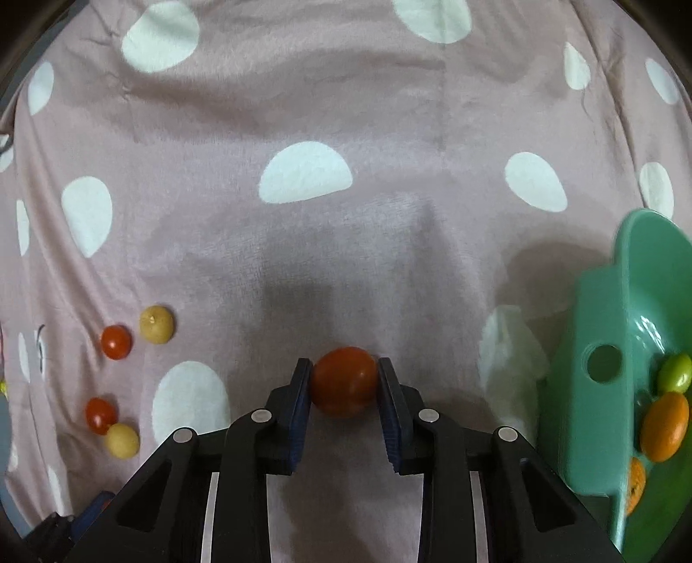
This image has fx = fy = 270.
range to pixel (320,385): 11cm
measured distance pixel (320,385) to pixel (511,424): 8cm
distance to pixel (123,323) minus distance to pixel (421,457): 9cm
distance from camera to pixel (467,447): 7cm
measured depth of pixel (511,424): 8cm
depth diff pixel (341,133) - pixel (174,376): 3cm
